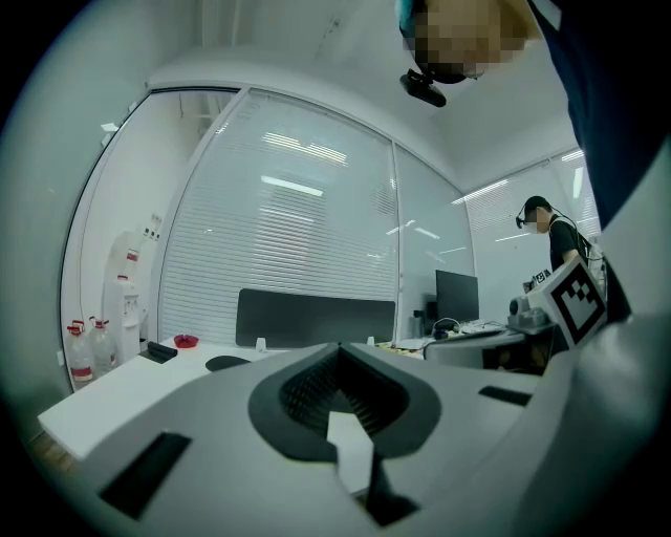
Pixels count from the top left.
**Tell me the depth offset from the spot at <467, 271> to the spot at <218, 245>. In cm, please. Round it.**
approximately -83 centimetres

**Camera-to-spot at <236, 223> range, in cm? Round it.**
approximately 63 centimetres

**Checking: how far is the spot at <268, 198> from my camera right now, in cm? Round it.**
approximately 70 centimetres

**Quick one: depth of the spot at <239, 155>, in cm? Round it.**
approximately 65 centimetres

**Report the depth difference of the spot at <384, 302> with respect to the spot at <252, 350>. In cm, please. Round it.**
approximately 30 centimetres

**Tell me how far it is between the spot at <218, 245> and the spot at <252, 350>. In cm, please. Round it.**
approximately 46 centimetres

